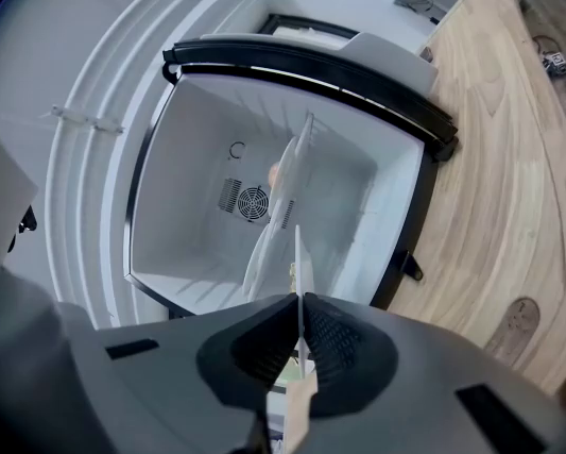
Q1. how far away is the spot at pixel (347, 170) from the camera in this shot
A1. 37.8 centimetres

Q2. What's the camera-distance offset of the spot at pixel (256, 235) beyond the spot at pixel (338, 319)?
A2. 35.8 centimetres

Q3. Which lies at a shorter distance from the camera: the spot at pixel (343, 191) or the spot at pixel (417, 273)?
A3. the spot at pixel (417, 273)

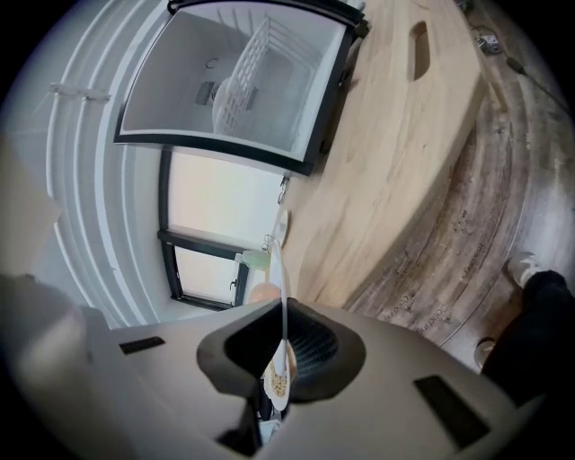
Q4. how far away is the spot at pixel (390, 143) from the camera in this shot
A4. 9.6 centimetres

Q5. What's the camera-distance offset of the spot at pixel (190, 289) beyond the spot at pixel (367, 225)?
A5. 124.3 centimetres

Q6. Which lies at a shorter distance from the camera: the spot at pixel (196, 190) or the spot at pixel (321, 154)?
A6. the spot at pixel (321, 154)

